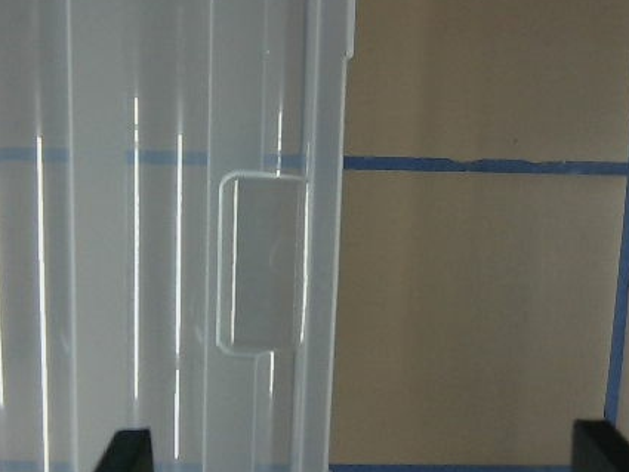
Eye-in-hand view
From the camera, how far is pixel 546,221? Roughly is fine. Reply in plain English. The depth of pixel 546,221 is 20 inches.
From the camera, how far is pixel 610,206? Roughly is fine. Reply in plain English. The depth of pixel 610,206 is 20 inches.
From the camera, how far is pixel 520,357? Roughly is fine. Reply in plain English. The depth of pixel 520,357 is 21 inches.
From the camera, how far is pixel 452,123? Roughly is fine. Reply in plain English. The depth of pixel 452,123 is 19 inches.
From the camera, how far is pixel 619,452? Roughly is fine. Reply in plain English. The depth of pixel 619,452 is 5 inches.
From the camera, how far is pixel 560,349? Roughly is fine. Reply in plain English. The depth of pixel 560,349 is 21 inches.
